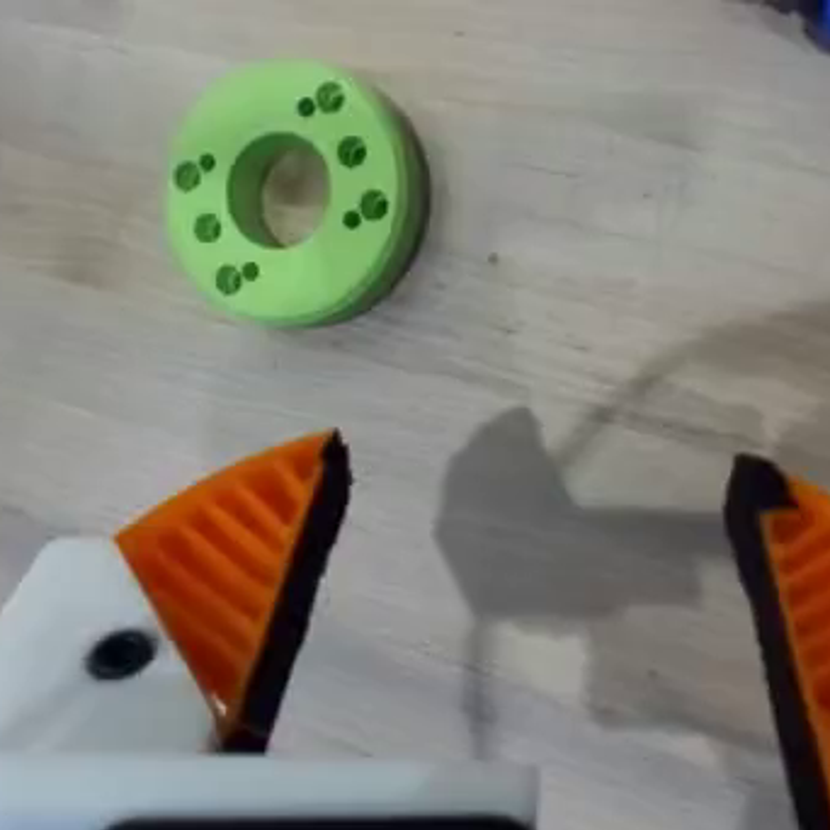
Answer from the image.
Before I do anything, I need to know how wide the green disc is. Report lengths in inches. Answer in JSON. Answer: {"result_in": 3.5}
Checking: how far is the green disc from my camera right now? Report lengths in inches. Answer in JSON. Answer: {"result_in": 11.4}
